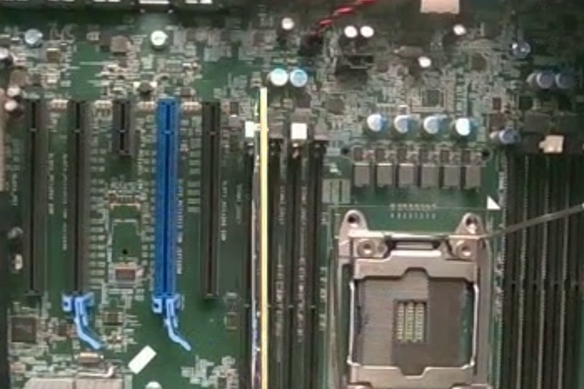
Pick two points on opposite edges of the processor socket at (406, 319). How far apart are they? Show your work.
True span ≈ 7.7 cm
Edges: (329, 318), (489, 321)
Span in pixels = sqrt((489 - 329)^2 + (321 - 318)^2) = 160 px
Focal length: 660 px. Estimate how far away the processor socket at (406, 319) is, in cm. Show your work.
Depth = focal length * true span / span in pixels = 660 * 7.7 / 160 = 31.8 cm
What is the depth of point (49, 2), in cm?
29.4
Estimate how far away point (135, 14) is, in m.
0.31
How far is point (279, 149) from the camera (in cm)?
29.8
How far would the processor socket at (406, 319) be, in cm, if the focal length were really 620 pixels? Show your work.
Depth = focal length * true span / span in pixels = 620 * 7.7 / 160 = 29.8 cm
